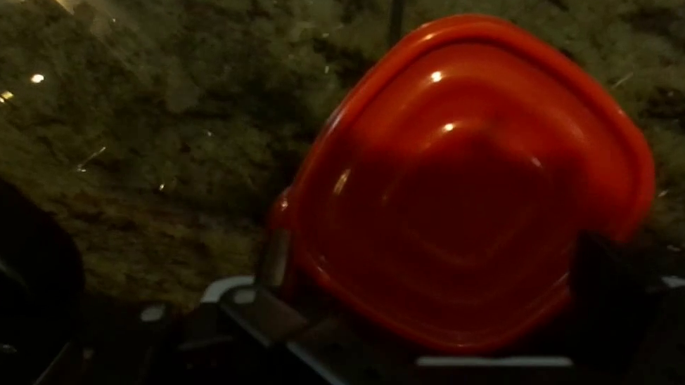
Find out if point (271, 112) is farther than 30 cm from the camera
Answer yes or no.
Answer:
No.
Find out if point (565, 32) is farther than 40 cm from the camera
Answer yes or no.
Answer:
No.
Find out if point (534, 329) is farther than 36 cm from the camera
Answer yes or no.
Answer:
No.
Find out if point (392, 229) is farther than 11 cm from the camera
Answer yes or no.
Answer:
Yes.
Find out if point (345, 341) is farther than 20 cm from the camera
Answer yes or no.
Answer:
No.
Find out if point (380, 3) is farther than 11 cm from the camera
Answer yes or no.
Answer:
Yes.
